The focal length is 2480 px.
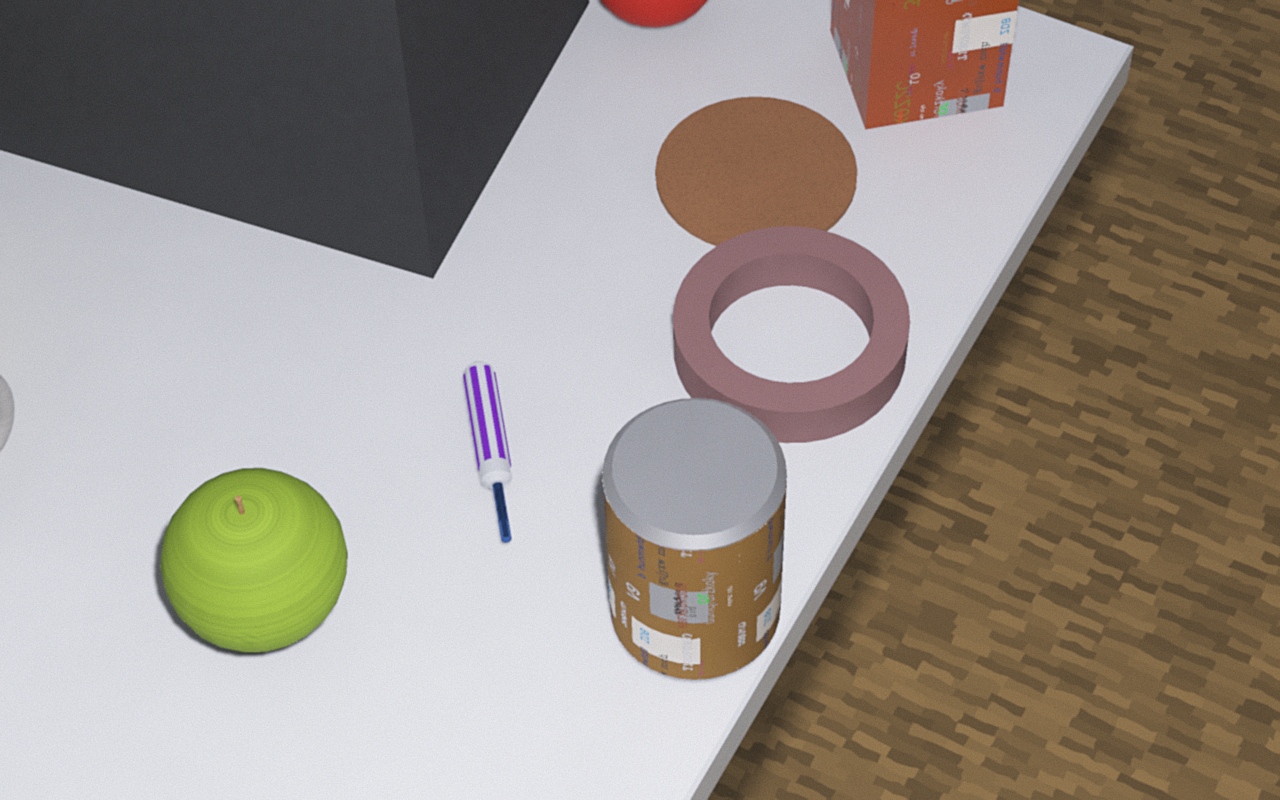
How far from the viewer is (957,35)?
47.33 inches

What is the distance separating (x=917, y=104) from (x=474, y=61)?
0.229 metres

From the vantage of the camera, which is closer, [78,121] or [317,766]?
[317,766]

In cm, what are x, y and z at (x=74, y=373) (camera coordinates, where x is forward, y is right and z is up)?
(116.3, -26.5, 1.2)

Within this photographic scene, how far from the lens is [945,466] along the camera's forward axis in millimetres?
2224

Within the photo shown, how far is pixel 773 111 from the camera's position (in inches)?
49.11

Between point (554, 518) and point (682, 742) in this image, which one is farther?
point (554, 518)

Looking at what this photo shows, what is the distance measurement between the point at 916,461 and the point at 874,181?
1026 millimetres

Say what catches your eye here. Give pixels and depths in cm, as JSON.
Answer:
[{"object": "screwdriver", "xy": [489, 436], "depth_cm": 111.8}, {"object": "can", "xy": [695, 537], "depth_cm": 97.0}]

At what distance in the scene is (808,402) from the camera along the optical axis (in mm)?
1114

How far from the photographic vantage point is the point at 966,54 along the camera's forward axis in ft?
3.984

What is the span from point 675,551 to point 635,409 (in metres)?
0.180

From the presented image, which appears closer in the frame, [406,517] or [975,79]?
[406,517]

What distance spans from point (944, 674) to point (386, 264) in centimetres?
102.0

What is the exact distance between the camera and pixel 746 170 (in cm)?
122.4

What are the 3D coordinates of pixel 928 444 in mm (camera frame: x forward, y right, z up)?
(2238, 261, -40)

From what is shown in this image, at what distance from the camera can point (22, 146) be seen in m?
1.238

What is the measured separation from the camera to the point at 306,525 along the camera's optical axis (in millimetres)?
1031
